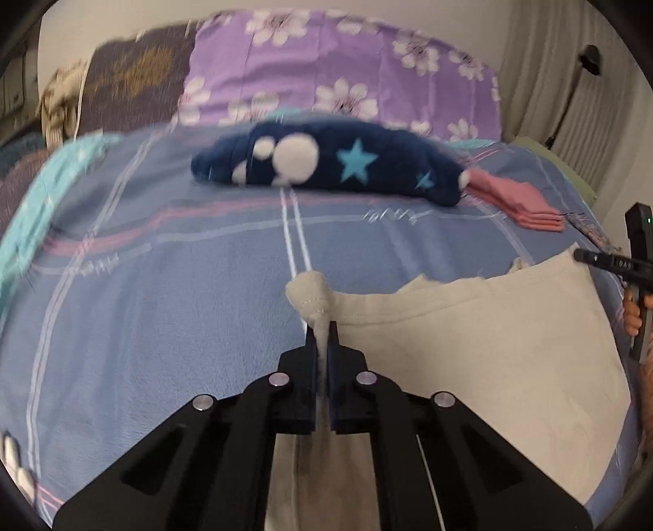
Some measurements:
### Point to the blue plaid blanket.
column 163, row 305

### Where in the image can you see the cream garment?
column 489, row 339

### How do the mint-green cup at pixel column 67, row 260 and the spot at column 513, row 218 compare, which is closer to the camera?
Can't see any mint-green cup.

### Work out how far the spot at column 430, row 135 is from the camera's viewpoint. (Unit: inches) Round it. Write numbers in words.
Thirty-three inches.

